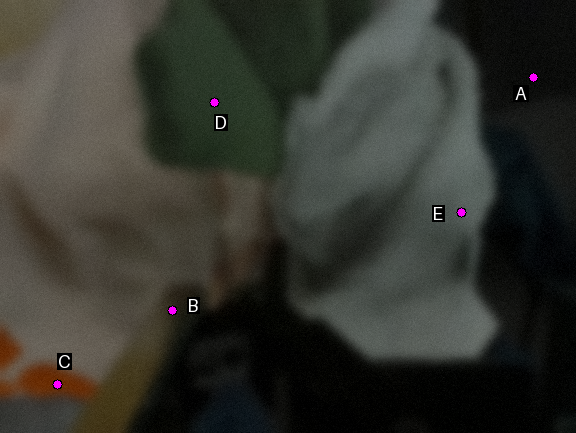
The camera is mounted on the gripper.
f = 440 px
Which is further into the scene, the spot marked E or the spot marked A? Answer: the spot marked A
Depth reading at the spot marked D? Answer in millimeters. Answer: 153 millimeters
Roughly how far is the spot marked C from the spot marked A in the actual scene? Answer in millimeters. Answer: 421 millimeters
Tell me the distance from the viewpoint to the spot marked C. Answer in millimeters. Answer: 159 millimeters
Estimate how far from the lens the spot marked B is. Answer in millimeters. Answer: 111 millimeters
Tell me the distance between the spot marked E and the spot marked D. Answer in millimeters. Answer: 94 millimeters
